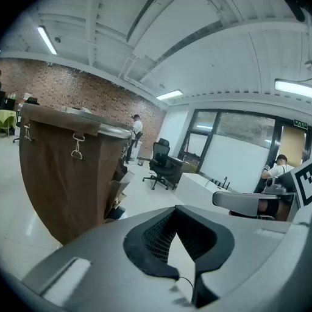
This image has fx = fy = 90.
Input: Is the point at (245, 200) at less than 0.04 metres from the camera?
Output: nope
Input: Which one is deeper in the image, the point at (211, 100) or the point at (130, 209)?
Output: Of the point at (130, 209) and the point at (211, 100), the more distant from the viewpoint is the point at (211, 100).
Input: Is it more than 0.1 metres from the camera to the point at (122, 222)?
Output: nope
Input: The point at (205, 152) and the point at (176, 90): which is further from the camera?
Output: Seen from the camera, of the point at (205, 152) and the point at (176, 90) the further one is the point at (205, 152).
